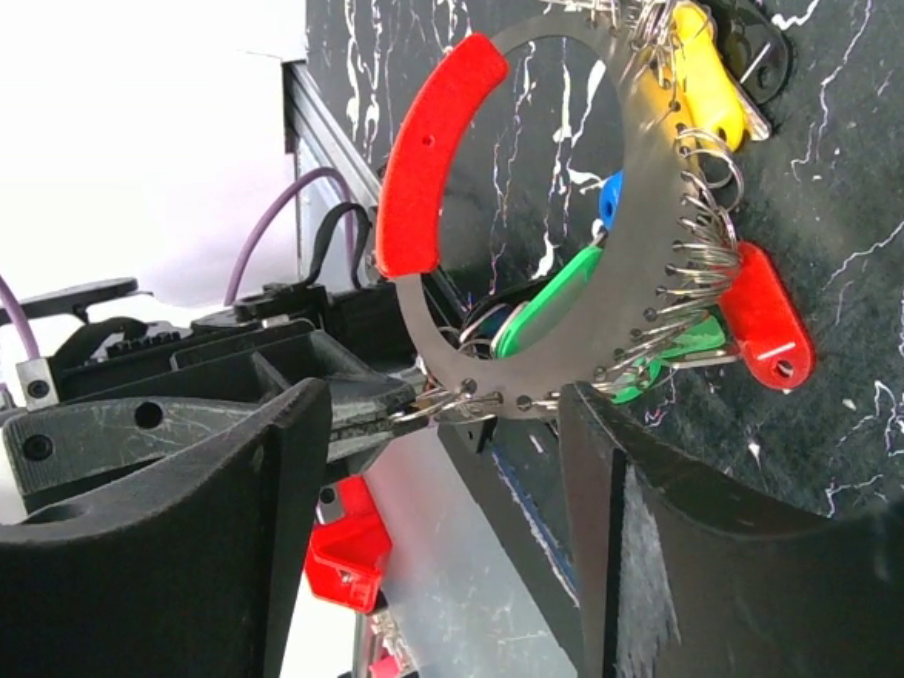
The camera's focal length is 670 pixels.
If a wiper moved rightward across the whole photo, which would it pass later, the yellow key seen at 707,91 or the red grip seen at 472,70?
The yellow key.
Horizontally in the camera view, the space between the yellow key seen at 707,91 and the red grip lies on which side of the yellow key seen at 707,91, right or left?
Left.
